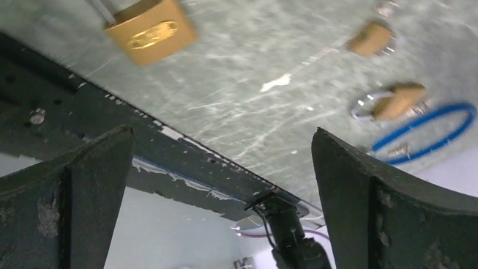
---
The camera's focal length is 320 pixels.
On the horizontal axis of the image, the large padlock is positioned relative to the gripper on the left.
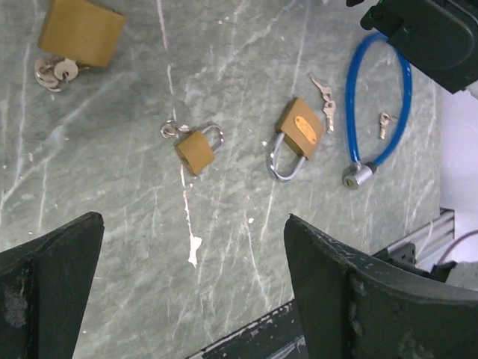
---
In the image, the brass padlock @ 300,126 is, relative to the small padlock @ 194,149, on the right.
